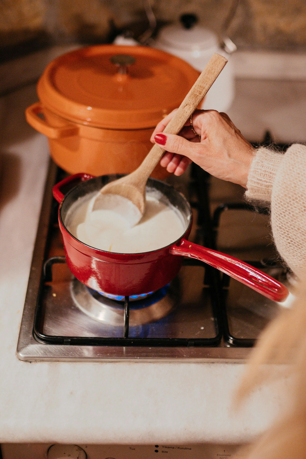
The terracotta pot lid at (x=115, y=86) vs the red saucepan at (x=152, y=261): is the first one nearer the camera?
no
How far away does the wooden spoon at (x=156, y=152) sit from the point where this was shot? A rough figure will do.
87 centimetres
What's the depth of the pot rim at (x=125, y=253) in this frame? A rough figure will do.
78 centimetres
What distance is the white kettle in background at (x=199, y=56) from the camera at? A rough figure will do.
122 centimetres
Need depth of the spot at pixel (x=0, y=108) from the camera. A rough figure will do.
124 centimetres
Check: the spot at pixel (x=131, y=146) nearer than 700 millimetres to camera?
no
